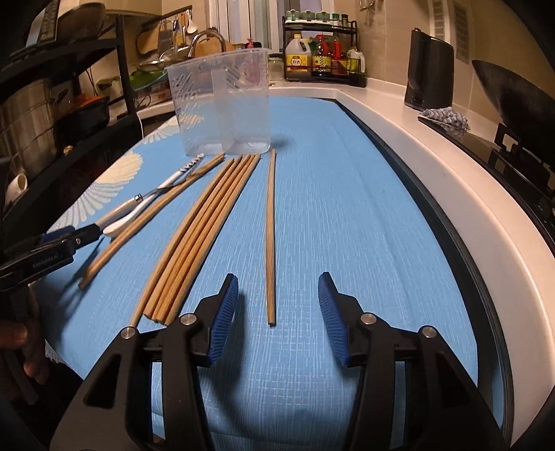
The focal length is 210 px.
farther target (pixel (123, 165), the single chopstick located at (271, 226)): pixel (123, 165)
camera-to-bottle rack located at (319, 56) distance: 80.9 cm
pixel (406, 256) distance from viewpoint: 14.5 cm
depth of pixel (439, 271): 13.1 cm
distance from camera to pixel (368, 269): 14.0 cm
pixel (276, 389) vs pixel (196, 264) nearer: pixel (276, 389)
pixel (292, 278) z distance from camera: 13.8 cm
